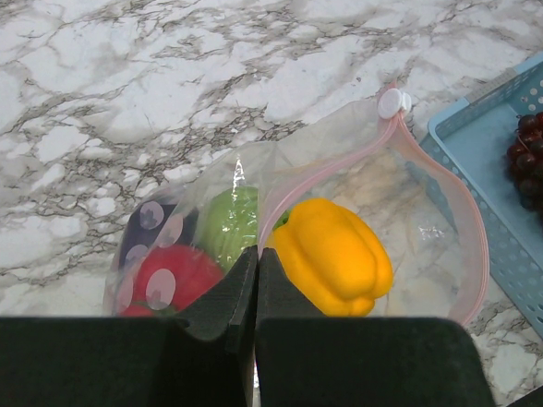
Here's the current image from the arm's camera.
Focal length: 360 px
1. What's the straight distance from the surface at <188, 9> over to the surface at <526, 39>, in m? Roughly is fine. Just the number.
0.50
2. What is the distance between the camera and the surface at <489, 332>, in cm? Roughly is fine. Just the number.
39
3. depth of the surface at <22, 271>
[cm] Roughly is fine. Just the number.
37
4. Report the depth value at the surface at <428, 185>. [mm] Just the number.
427
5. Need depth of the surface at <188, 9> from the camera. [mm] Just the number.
504
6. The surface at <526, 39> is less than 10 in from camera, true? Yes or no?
No.
